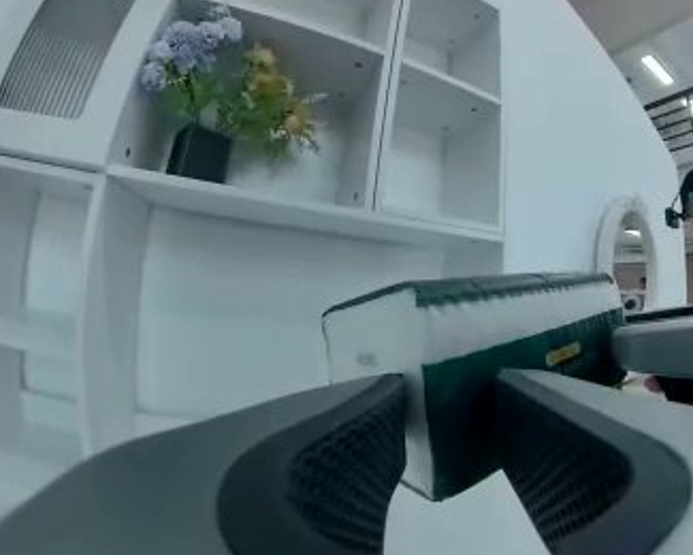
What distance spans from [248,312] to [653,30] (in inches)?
250.10

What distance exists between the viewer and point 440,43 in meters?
0.78

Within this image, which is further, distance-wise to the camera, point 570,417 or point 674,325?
point 674,325

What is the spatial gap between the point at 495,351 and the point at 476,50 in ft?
3.02

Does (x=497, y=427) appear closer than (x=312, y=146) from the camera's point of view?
Yes

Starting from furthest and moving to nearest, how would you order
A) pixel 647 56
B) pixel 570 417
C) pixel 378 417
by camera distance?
pixel 647 56 → pixel 378 417 → pixel 570 417

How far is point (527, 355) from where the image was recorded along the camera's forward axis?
0.341 feet

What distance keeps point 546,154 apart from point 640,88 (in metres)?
5.37

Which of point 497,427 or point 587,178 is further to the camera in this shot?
point 587,178

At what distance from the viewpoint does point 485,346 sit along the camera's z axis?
0.10 meters

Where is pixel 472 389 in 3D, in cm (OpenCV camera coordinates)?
(4.0, 3.9, 10.0)

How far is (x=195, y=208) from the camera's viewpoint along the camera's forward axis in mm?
621

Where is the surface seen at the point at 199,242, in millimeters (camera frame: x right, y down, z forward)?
(-308, -65, 677)

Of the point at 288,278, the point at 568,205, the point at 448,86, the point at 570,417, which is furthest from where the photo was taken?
the point at 568,205

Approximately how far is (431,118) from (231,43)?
1.614 ft

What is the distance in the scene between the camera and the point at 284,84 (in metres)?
0.55

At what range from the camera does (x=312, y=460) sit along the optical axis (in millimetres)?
73

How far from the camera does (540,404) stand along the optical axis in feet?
0.24

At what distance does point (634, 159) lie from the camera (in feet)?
3.90

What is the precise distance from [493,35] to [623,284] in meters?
1.23

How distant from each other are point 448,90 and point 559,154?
69.5 cm

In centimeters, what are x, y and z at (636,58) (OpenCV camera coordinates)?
(458.4, -354.1, 306.0)

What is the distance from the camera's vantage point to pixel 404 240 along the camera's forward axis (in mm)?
705
